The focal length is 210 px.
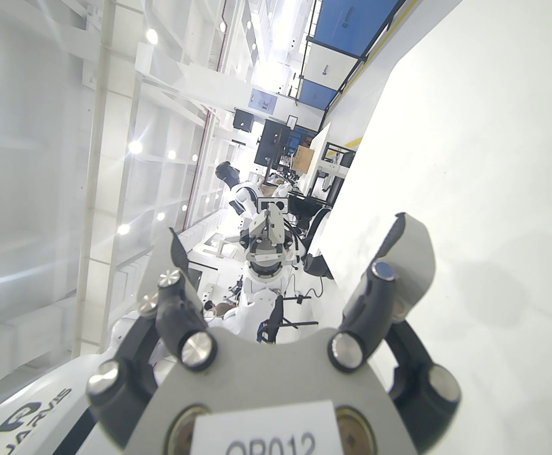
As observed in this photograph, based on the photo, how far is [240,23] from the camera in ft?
17.666

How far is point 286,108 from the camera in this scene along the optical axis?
456.4cm

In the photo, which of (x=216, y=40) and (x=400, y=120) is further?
(x=216, y=40)

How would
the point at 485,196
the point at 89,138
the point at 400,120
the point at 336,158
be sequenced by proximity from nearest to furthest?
the point at 485,196, the point at 400,120, the point at 336,158, the point at 89,138

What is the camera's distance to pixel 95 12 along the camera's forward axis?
3.137 m

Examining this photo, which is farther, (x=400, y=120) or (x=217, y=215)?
(x=217, y=215)

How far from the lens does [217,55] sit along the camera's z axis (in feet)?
18.013

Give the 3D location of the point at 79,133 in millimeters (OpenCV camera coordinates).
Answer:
(-3678, -1531, 3492)

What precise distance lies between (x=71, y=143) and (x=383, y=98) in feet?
16.485

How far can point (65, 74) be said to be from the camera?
3106 millimetres

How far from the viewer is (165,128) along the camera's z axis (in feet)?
15.898

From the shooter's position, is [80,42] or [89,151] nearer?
[80,42]

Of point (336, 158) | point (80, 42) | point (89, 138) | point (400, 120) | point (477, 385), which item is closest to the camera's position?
point (477, 385)

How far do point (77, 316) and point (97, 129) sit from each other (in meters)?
3.777

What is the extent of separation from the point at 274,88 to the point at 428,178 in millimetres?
6694

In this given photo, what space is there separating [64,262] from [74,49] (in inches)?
146.98

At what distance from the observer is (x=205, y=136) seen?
5878 millimetres

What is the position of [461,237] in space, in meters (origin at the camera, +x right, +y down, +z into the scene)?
(0.200, 0.022, 0.214)

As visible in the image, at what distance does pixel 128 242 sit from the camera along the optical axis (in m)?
4.602

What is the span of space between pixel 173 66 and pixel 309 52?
113.99 inches

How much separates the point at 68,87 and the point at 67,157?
1148 mm

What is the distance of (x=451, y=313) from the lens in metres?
0.198

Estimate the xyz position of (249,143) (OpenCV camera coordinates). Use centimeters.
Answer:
(-85.3, -213.6, 561.0)
